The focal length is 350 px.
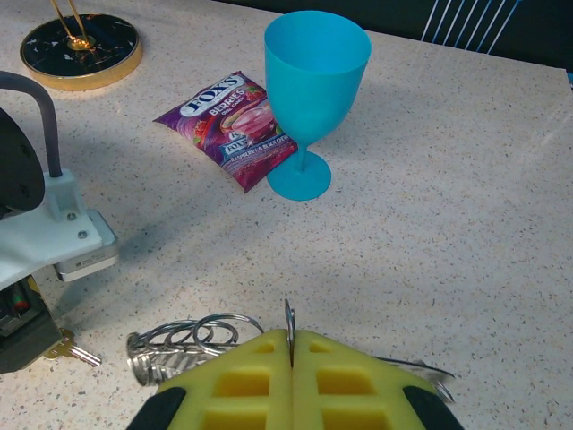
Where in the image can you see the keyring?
(183,346)

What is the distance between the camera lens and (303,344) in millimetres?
81

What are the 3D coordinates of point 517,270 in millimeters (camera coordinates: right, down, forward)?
(237, 54, 359)

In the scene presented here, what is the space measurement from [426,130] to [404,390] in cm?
45.7

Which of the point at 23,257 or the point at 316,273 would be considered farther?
the point at 316,273

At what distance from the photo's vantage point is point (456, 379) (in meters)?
0.30

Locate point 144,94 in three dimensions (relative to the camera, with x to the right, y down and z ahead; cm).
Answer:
(-19.2, -16.6, 46.7)

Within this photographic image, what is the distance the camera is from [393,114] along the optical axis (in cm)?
47.5

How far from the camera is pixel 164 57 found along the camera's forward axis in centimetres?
51.3

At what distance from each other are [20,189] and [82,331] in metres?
0.18

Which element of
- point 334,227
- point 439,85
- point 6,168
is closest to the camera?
point 6,168

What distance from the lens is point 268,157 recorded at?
39.1 centimetres

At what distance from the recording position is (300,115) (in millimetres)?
285

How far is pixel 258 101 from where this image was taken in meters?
0.42

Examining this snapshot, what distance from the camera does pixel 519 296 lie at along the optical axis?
34.4 cm

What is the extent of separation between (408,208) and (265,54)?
22.8cm

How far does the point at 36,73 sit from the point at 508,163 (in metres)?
0.62

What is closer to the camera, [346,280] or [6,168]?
[6,168]
